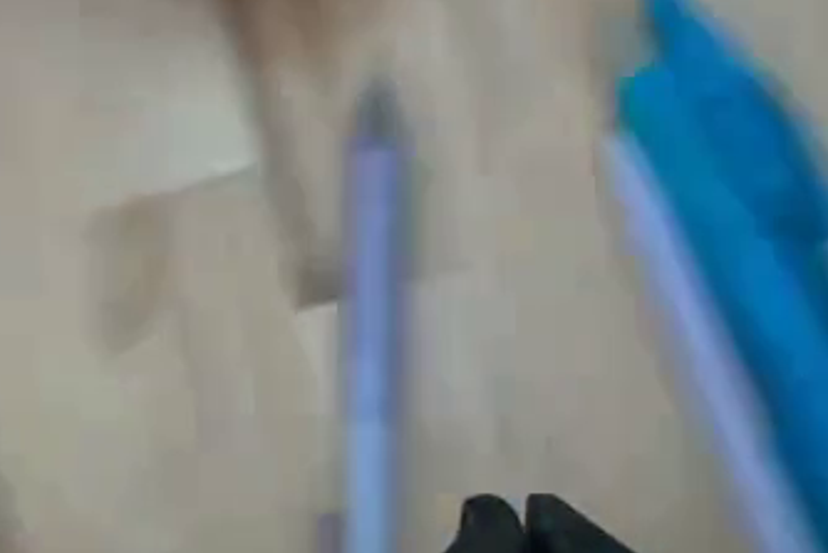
The thin pale pen located at (365, 410) left or right of gripper?
A: right B: left
B
Locate the thin pale pen located at (365, 410) first; is the blue marker located at (809, 469) on its left or right side in the image?
A: right B: left
A
